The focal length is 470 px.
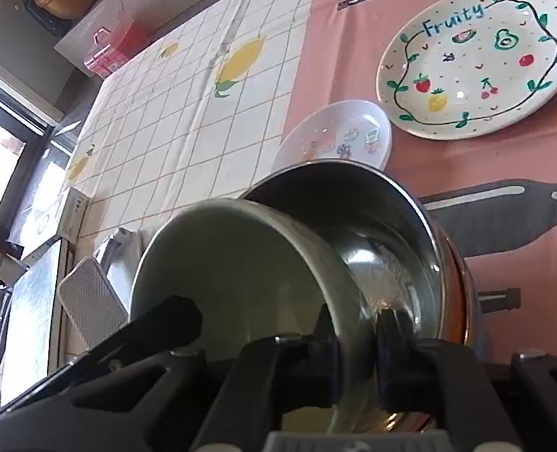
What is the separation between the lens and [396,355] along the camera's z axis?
0.090 metres

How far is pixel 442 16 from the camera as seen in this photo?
1.051ft

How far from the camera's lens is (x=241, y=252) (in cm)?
15.7

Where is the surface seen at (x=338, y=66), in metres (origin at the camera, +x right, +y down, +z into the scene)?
(0.048, -0.134, 0.383)

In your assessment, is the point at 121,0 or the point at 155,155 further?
the point at 121,0

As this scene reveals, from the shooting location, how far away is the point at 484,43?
286mm

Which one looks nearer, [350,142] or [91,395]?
[91,395]

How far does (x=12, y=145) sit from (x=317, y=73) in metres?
2.764

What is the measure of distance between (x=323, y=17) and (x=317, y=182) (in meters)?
0.312

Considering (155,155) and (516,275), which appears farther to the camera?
(155,155)

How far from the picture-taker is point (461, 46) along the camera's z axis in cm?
29.8

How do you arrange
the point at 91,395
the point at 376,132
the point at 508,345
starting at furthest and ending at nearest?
1. the point at 376,132
2. the point at 508,345
3. the point at 91,395

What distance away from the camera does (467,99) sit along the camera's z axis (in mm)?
277

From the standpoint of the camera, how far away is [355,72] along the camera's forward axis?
1.199 feet

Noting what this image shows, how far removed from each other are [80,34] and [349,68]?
229.0 centimetres

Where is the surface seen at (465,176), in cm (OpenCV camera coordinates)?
(10.7, -2.8, 25.9)

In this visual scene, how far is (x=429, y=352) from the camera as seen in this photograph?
3.45 inches

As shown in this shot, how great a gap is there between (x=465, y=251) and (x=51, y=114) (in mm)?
2745

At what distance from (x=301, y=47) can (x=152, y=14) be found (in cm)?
187.0

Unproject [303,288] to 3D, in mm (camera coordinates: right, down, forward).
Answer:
(8, 21, 161)

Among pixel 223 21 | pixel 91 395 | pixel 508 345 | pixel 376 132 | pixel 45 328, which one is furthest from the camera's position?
pixel 223 21

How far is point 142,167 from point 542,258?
0.436 metres

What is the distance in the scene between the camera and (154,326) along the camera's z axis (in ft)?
0.511
